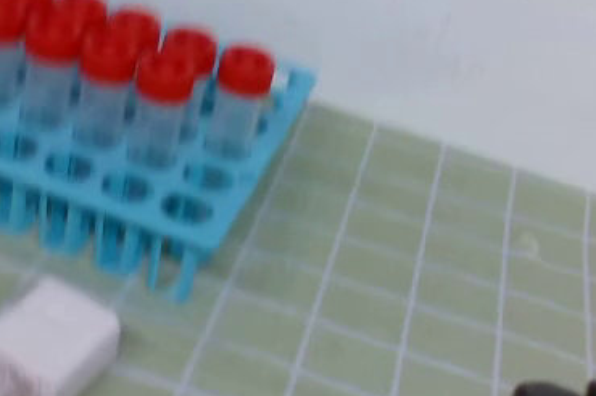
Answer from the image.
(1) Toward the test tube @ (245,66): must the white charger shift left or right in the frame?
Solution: Right
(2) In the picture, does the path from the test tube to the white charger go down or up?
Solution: Down
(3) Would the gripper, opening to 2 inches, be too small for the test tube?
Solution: No
